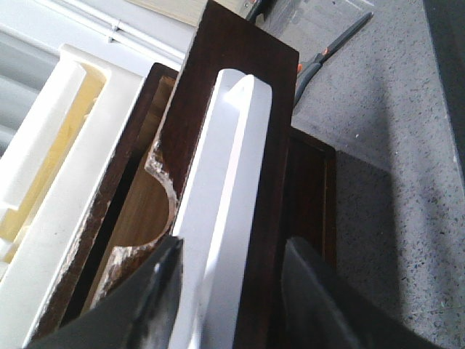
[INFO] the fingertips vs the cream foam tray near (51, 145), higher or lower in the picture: lower
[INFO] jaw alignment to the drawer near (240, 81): 0.6cm right, 4.3cm up
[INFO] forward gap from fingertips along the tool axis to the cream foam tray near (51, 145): 15.2cm
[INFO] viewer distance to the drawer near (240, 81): 19.8cm
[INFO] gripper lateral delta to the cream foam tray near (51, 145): 12.8cm left
